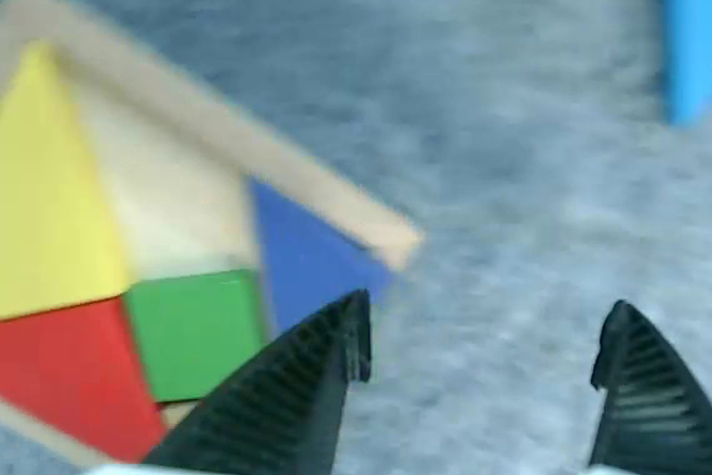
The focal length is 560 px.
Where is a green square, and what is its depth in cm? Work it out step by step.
Pixel: (197, 328)
Edges: (137, 344), (262, 328)
Size in the image = √((262 − 137)² + (344 − 328)²) = 126 px
Physical size ≈ 3.6 cm
Depth = focal length × physical size ÷ size in the image = 560 × 3.6 ÷ 126 = 16.0 cm
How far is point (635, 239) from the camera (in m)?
0.154
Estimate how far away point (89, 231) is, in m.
0.152
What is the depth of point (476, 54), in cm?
14.4
